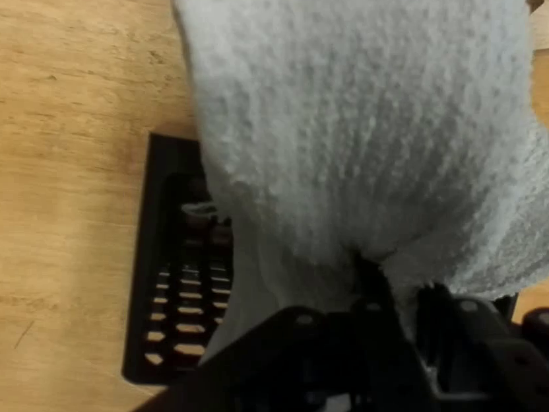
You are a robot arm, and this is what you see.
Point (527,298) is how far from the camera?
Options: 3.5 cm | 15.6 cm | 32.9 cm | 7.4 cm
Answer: 32.9 cm
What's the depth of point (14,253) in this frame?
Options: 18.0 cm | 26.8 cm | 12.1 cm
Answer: 26.8 cm
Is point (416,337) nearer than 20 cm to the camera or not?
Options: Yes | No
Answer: Yes
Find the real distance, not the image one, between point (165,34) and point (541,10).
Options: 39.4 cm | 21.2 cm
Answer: 21.2 cm
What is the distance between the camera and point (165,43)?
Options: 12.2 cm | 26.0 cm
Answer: 26.0 cm
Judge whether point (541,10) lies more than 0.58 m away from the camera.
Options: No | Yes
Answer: No
